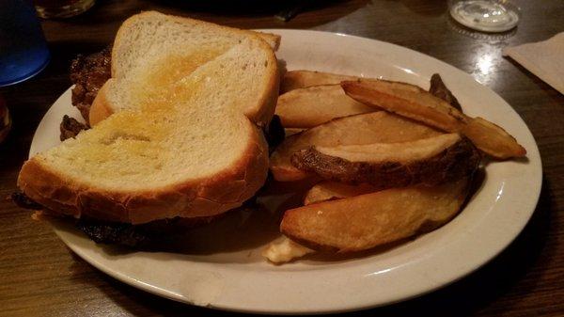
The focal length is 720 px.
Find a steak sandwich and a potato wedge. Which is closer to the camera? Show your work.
Steak sandwich: at (163, 125), depth ~ 38.0 cm
Potato wedge: at (374, 217), depth ~ 34.3 cm
Compare the depths: 34.3 < 38.0
Closer to the camera: potato wedge
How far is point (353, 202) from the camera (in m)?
0.344
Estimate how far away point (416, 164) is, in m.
0.345
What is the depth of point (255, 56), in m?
0.417
